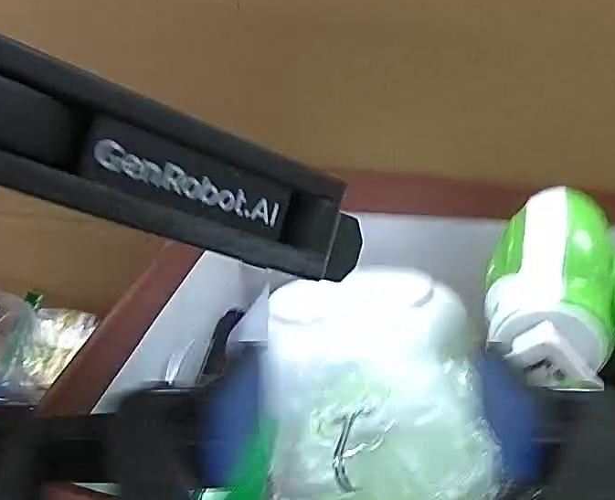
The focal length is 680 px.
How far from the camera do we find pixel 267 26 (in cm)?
26.0

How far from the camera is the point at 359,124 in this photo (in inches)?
10.59

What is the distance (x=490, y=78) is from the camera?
9.74 inches

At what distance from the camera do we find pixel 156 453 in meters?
0.083

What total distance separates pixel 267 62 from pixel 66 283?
15.1 cm

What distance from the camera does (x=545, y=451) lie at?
8.9 cm

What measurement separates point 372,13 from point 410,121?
4.4cm

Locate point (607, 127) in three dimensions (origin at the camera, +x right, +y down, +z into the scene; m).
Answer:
(0.114, -0.046, 0.244)

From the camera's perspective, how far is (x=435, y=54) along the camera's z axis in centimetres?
24.9

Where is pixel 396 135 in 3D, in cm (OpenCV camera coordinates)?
(3.5, -4.5, 26.7)

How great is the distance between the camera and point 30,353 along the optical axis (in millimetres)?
318

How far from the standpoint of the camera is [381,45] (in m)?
0.252

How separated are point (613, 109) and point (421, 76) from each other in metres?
0.075

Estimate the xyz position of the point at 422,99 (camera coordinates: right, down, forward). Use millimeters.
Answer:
(44, -58, 258)

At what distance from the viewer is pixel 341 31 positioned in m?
0.254
